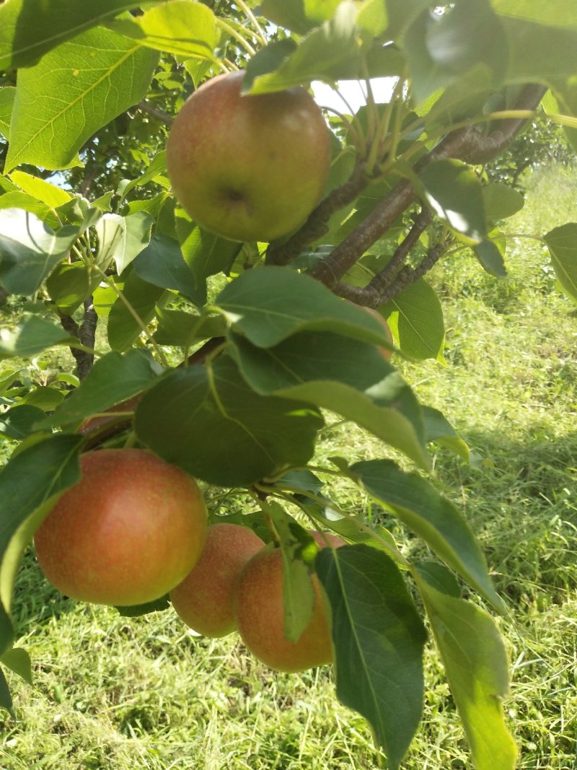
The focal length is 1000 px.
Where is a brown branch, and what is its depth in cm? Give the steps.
Position in the image: (405, 191)
Endpoints: (313, 276), (542, 87)
Size in the image = √((542 - 313)² + (276 - 87)²) = 297 px
Real size ≈ 14.9 cm
Depth = focal length × real size / size in the image = 1000 × 14.9 / 297 = 50.2 cm
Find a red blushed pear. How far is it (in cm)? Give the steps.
Position in the image: (122, 529)
Endpoints: (47, 578), (195, 483)
Size in the image = √((195 - 47)² + (578 - 483)²) = 176 px
Real size ≈ 7.8 cm
Depth = focal length × real size / size in the image = 1000 × 7.8 / 176 = 44.3 cm
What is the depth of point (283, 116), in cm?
41.7
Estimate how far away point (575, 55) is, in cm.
39.6
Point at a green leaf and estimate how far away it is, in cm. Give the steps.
Position in the image: (339, 384)
Endpoints: (233, 336), (421, 423)
Size in the image = √((421 - 233)² + (423 - 336)²) = 207 px
Real size ≈ 7.7 cm
Depth = focal length × real size / size in the image = 1000 × 7.7 / 207 = 37.2 cm
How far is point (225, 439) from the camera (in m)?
0.44
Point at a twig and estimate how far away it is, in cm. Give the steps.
Position in the image: (319, 219)
Endpoints: (267, 264), (364, 173)
Size in the image = √((364 - 267)² + (264 - 173)²) = 133 px
Real size ≈ 6.1 cm
Depth = focal length × real size / size in the image = 1000 × 6.1 / 133 = 45.9 cm
